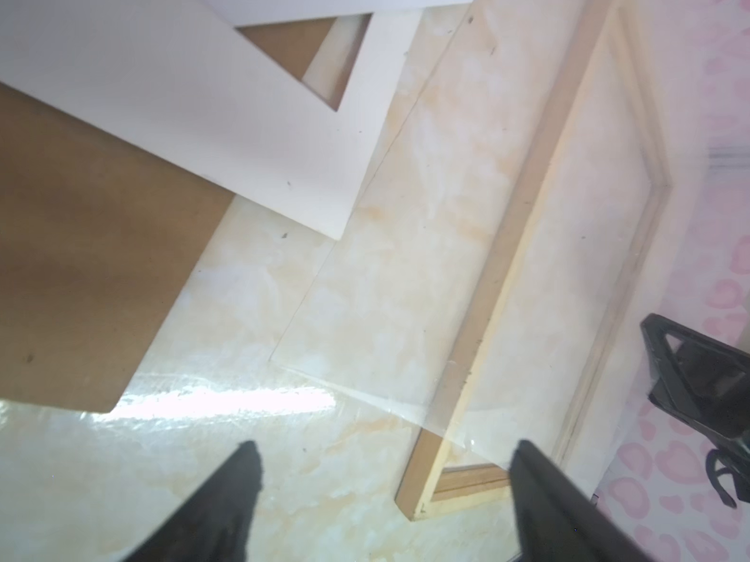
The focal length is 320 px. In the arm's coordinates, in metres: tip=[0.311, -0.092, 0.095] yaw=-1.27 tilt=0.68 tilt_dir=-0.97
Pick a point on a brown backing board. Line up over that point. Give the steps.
Brown backing board: at (76, 225)
Where the gripper would land: (273, 344)
Offset right in the image ≈ -0.061 m
Offset up in the image ≈ 0.060 m
Image right, in the arm's axes = (cos(yaw), sin(yaw)) = (cos(-1.27), sin(-1.27)) = (0.296, -0.955)
Image up, in the arm's axes = (-sin(yaw), cos(yaw)) = (0.955, 0.296)
Move = offset right × image right + offset up × image up = -0.061 × (0.296, -0.955) + 0.060 × (0.955, 0.296) = (0.039, 0.076) m
New position = tip + move = (0.311, -0.092) + (0.039, 0.076) = (0.350, -0.016) m
Distance to move = √(0.039² + 0.076²) = 0.085 m
Lined up before moving (within 0.02 m)? 0.085 ≥ 0.02, so no
